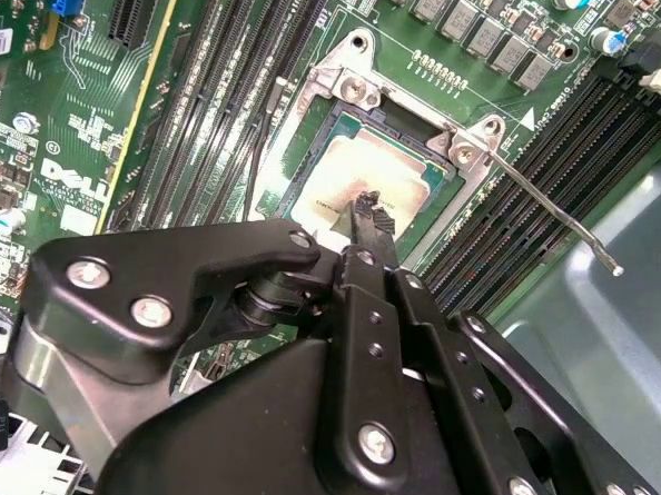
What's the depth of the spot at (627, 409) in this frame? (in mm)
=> about 137 mm
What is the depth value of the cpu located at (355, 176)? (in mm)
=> about 161 mm
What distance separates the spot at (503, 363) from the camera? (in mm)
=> about 109 mm
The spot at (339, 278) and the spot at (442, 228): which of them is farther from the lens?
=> the spot at (442, 228)
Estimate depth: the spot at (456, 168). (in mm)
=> about 165 mm
